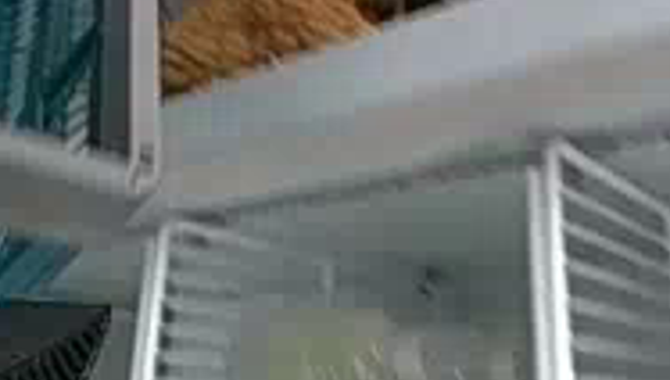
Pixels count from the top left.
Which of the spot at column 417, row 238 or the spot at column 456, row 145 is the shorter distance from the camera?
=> The spot at column 456, row 145
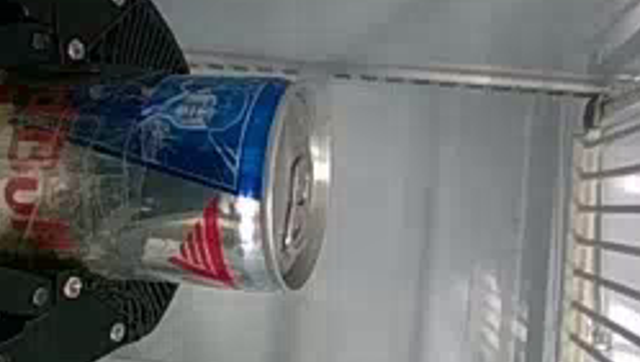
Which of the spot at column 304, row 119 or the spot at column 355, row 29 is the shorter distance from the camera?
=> The spot at column 304, row 119
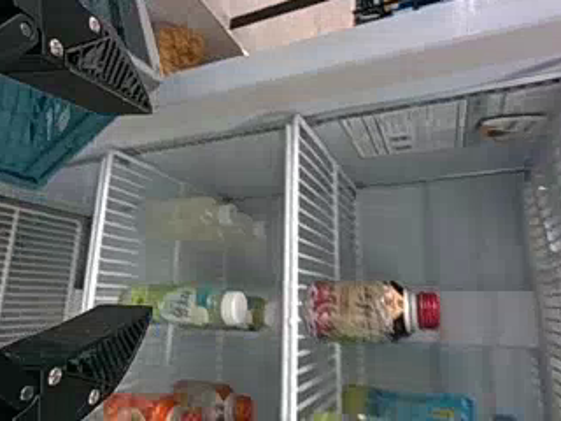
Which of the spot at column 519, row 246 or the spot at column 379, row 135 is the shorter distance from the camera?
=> The spot at column 379, row 135
